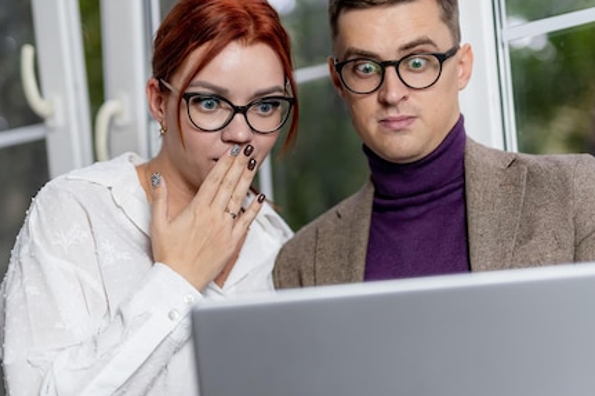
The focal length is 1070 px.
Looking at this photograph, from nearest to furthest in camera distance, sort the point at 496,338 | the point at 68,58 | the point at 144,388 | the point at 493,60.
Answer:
the point at 496,338, the point at 144,388, the point at 493,60, the point at 68,58

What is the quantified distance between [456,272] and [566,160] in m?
0.25

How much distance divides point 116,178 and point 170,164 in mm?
96

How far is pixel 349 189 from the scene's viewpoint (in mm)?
2190

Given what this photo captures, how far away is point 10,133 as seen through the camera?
2765 mm

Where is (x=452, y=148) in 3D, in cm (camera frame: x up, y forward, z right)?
(8, 174, 25)

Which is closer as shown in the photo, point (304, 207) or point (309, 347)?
point (309, 347)

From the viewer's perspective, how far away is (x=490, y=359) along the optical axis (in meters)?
0.97

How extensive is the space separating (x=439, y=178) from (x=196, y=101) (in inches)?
16.4

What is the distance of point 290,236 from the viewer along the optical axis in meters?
2.06

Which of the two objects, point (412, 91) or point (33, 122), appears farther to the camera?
point (33, 122)

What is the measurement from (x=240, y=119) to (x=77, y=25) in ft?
3.31

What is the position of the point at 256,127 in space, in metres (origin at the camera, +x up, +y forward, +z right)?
(0.12, 1.76, -0.07)

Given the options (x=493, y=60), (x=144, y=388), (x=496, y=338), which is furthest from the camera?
(x=493, y=60)

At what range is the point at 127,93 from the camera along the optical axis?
247 cm

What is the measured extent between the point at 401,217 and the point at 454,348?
0.82 metres

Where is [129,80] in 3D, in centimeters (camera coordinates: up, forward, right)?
(27, 247, -39)

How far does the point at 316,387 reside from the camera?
3.40 ft

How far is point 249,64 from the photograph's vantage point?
175 centimetres

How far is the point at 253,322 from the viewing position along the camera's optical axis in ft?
3.43

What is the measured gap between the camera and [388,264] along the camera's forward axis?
1.77 metres

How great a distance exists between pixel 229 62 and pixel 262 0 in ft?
0.52

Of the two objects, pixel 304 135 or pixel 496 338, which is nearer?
pixel 496 338
